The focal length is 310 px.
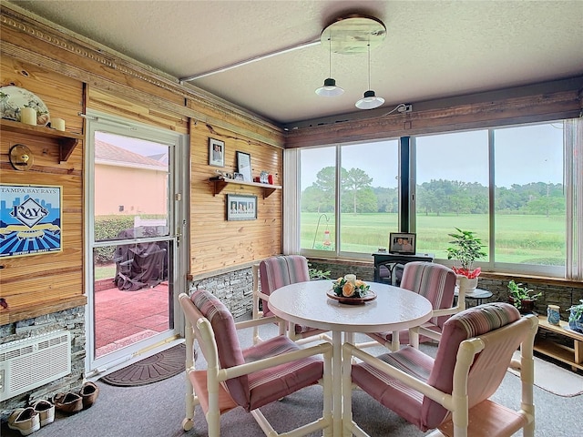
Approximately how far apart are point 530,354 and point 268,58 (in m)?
2.78

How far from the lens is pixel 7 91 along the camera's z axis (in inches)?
78.1

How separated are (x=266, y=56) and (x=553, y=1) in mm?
1985

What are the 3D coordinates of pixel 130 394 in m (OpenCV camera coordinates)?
(-1.20, 1.32, 2.33)

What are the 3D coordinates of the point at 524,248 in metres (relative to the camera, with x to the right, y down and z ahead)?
(2.62, 0.34, 3.50)

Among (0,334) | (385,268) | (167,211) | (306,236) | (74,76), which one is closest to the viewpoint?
(0,334)

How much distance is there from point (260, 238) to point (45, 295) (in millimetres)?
2647

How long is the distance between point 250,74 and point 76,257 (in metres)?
2.25

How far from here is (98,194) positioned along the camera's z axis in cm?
261

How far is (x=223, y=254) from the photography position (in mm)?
3809

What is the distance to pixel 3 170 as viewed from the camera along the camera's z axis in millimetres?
1978

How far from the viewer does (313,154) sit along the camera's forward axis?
4805 mm

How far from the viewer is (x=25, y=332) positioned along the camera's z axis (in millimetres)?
2078

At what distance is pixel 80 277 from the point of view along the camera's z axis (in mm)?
2396

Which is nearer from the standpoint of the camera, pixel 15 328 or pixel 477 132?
pixel 15 328

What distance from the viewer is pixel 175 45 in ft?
8.22

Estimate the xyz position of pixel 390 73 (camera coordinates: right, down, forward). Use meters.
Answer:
(0.97, -1.43, 3.06)

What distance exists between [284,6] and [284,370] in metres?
2.25

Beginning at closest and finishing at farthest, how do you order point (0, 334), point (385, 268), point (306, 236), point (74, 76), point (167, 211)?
1. point (0, 334)
2. point (74, 76)
3. point (167, 211)
4. point (385, 268)
5. point (306, 236)

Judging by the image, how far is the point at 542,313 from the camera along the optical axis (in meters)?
3.27

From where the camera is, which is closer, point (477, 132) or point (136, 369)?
point (136, 369)

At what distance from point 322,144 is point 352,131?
49 cm
